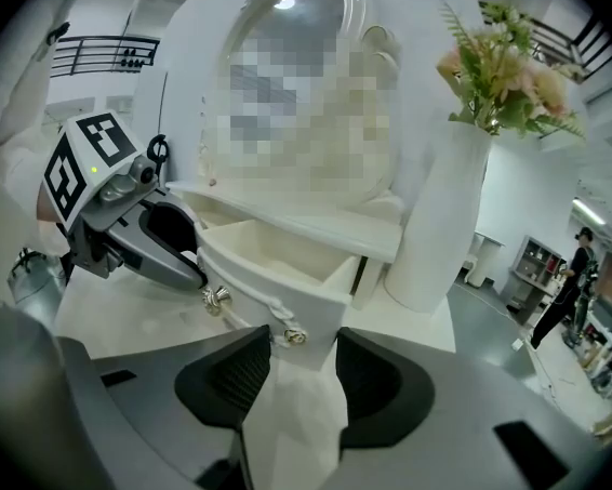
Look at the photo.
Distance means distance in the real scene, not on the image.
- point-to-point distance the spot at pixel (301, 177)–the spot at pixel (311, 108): 127 mm
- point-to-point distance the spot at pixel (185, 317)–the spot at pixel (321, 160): 297 mm
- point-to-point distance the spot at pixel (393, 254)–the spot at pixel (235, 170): 442 mm
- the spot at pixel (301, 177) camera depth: 304 mm
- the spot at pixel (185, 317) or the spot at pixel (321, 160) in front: the spot at pixel (185, 317)
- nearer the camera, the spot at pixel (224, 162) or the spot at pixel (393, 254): the spot at pixel (393, 254)
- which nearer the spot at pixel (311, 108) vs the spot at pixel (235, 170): the spot at pixel (311, 108)
